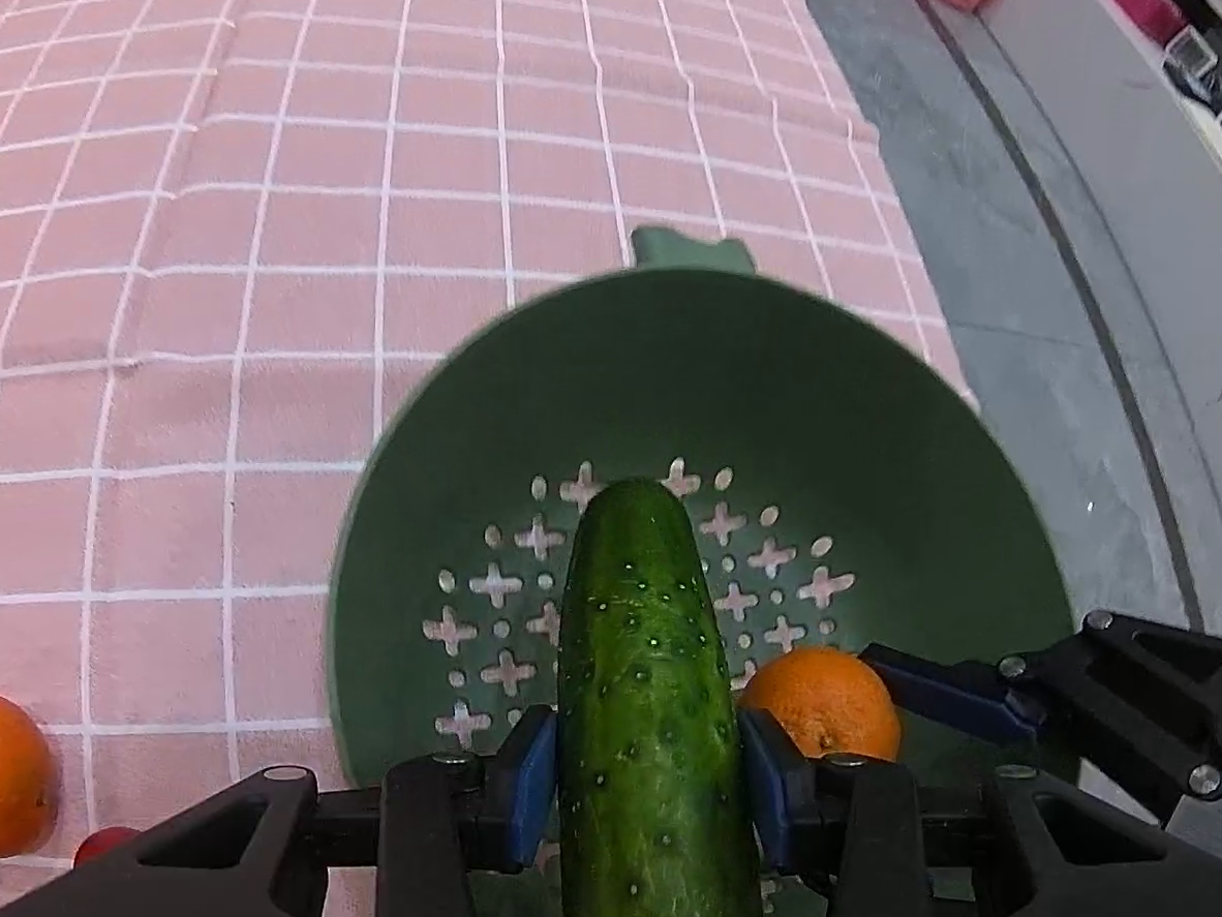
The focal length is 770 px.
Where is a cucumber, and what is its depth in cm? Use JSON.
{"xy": [655, 826], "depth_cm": 11.9}
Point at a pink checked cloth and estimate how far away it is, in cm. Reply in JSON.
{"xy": [202, 149], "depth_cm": 23.3}
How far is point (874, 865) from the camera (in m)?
0.076
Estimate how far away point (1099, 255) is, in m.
1.231
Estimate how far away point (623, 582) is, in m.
0.152
